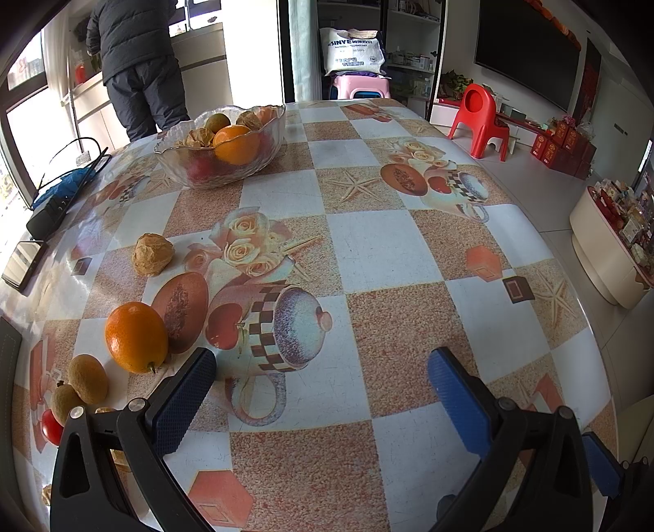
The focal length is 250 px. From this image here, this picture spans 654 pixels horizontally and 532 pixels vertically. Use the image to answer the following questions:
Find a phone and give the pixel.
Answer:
(23, 264)

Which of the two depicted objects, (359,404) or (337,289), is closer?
(359,404)

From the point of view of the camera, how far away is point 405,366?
109mm

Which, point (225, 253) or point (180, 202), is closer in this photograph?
point (225, 253)

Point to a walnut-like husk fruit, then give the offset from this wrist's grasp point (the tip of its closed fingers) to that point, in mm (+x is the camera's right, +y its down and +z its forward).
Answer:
[152, 254], offset (-103, -50, -3)

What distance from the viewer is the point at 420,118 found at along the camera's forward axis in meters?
0.302

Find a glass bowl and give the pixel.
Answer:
(262,160)

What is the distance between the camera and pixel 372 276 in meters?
0.139

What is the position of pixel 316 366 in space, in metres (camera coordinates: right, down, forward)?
(-0.002, 0.040, 0.111)

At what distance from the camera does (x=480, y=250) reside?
0.493ft

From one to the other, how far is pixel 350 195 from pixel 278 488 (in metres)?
0.189

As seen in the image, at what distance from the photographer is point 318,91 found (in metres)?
1.116

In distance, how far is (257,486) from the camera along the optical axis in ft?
0.252

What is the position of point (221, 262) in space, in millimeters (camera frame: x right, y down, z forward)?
(-62, -11, 147)

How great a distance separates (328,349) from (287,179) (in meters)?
0.147

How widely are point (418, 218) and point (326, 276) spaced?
0.277ft

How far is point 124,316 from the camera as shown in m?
0.088

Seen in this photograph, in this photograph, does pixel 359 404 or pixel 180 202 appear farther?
pixel 180 202

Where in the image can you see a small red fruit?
(51, 426)

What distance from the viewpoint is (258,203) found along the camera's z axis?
0.179 meters

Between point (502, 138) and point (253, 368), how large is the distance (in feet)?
7.302
